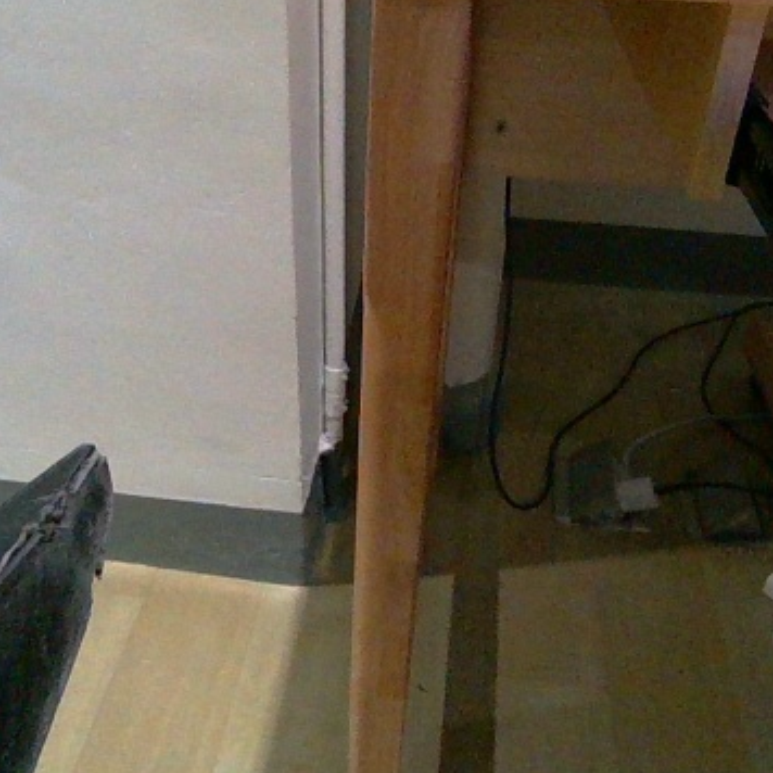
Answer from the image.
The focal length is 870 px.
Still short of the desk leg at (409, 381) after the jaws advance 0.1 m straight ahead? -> yes
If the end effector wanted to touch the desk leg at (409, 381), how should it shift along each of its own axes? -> 0.009 m right / 0.178 m down / 0.274 m forward
